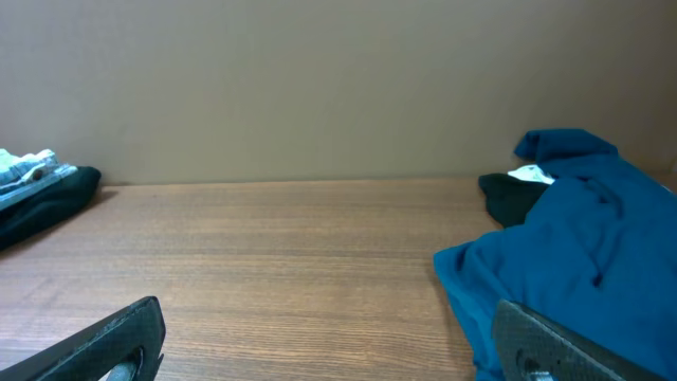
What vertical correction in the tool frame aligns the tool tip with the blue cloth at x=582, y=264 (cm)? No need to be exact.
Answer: down by 14 cm
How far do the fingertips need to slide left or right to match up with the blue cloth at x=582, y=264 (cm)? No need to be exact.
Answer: right by 25 cm
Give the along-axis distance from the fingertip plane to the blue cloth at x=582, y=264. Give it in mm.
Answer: around 211 mm
